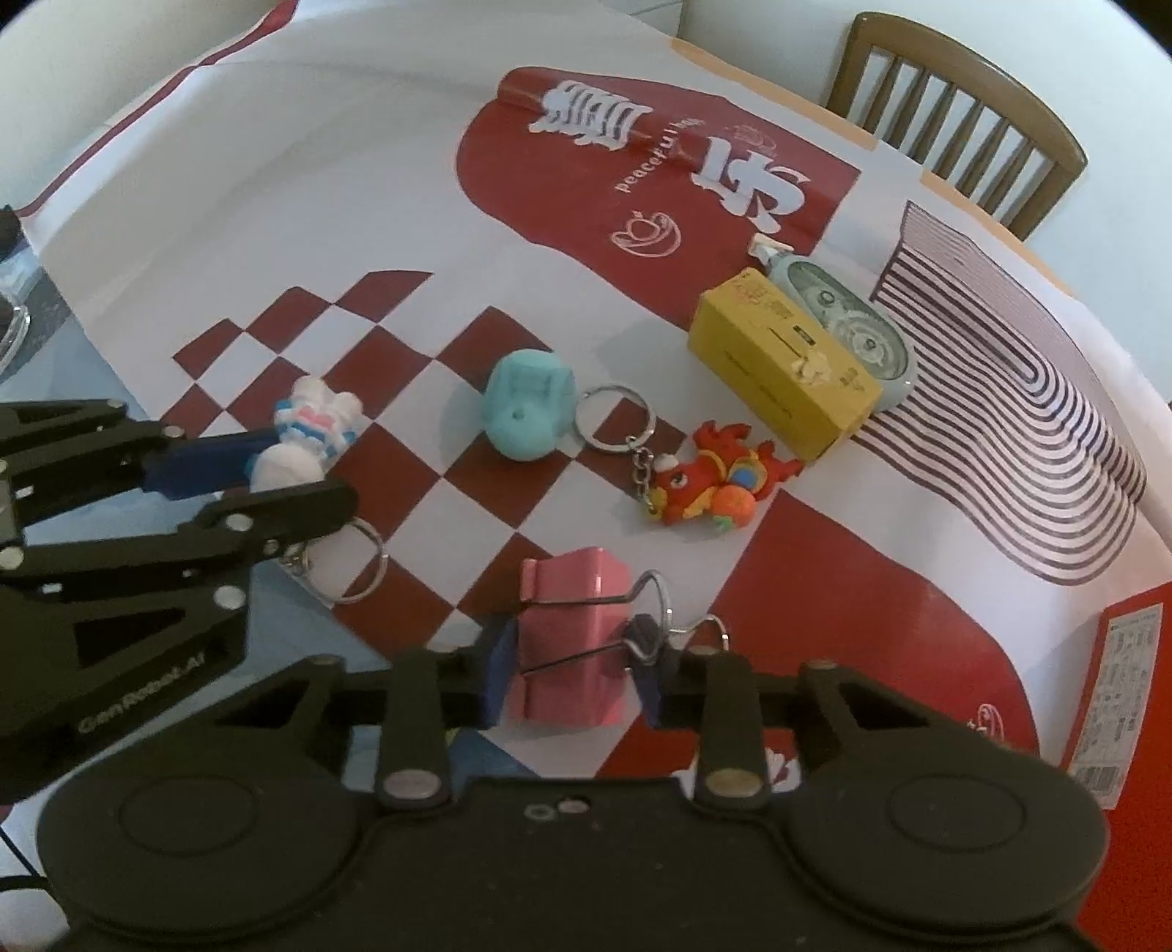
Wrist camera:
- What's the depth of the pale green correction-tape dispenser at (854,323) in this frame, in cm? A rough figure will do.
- 21 cm
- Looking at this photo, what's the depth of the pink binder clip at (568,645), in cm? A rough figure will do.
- 13 cm
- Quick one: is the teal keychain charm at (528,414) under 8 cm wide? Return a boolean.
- True
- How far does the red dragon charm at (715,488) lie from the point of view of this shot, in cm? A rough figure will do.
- 18 cm
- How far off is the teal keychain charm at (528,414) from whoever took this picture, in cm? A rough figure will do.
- 17 cm
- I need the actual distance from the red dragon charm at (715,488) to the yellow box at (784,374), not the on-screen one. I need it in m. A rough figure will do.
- 0.05 m
